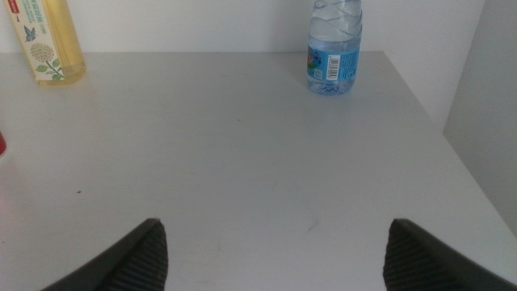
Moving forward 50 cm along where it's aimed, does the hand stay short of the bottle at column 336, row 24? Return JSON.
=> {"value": false}
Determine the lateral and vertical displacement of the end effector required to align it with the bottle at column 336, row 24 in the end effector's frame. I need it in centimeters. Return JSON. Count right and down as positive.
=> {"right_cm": 8.3, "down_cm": -5.5}
